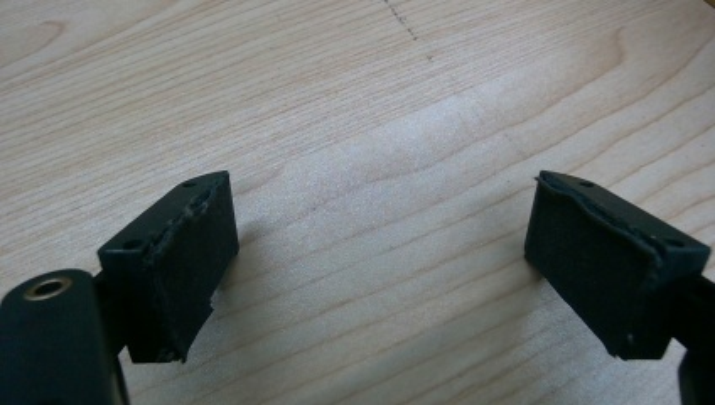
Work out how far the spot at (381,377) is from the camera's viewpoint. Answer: 3.4 inches, roughly.
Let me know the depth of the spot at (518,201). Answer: It's roughly 4.2 inches from the lens.
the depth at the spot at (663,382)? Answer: I'd say 3.4 inches.
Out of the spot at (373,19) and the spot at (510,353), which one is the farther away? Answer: The spot at (373,19), I'd say.
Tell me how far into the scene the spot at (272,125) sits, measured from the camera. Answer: The depth is 4.6 inches.
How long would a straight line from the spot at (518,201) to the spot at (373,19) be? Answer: roughly 3.4 inches
